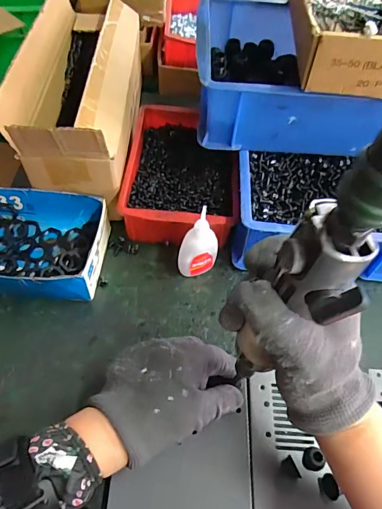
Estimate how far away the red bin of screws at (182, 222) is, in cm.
49.0
